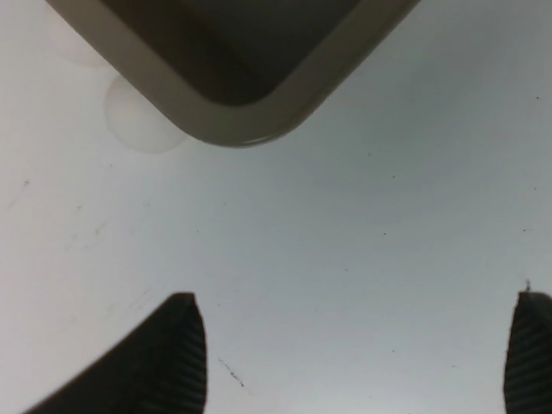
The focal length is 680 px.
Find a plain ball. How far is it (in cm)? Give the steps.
Location: (139, 125)
Edges: (106, 95), (167, 150)
Apparent size = √((167 - 106)² + (150 - 95)²) = 82 px
True size ≈ 3.7 cm
Distance from the camera = focal length · true size / apparent size = 680 · 3.7 / 82 = 30.7 cm
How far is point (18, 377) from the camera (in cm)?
32.5
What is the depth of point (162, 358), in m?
0.09
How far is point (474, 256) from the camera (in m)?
0.31
